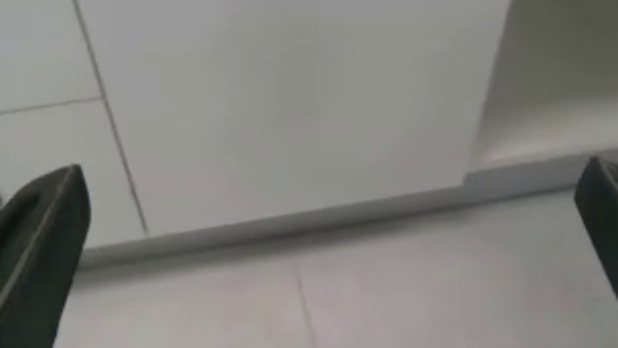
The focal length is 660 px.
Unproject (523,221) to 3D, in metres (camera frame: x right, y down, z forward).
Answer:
(0.299, 0.067, 0.928)

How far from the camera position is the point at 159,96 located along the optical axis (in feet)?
2.017

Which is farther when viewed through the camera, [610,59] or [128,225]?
[610,59]

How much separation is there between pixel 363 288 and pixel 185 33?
0.423m

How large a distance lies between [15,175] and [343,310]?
41.7cm

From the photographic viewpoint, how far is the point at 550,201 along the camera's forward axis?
955 millimetres

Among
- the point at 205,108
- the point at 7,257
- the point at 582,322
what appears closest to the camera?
the point at 7,257

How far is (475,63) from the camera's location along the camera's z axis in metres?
0.684

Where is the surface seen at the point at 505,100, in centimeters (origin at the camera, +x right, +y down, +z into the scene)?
(26.4, -10.0, 90.6)

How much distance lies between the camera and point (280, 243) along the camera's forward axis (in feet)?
2.918

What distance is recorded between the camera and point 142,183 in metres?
0.699

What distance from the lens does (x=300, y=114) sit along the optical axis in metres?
0.676

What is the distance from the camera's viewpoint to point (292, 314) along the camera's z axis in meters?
0.818

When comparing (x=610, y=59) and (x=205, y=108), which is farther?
(x=610, y=59)

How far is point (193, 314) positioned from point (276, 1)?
424mm

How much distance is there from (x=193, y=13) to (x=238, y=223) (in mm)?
359

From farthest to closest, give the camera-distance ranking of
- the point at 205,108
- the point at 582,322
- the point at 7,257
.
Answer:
the point at 582,322 > the point at 205,108 > the point at 7,257

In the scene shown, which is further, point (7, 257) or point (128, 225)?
point (128, 225)

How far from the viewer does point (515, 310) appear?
0.829 m

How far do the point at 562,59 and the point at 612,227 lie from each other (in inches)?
36.31

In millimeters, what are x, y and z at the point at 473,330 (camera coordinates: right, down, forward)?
(201, 194, 807)

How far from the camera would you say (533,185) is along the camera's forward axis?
37.46 inches

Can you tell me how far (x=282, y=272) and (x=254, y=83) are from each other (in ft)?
1.030
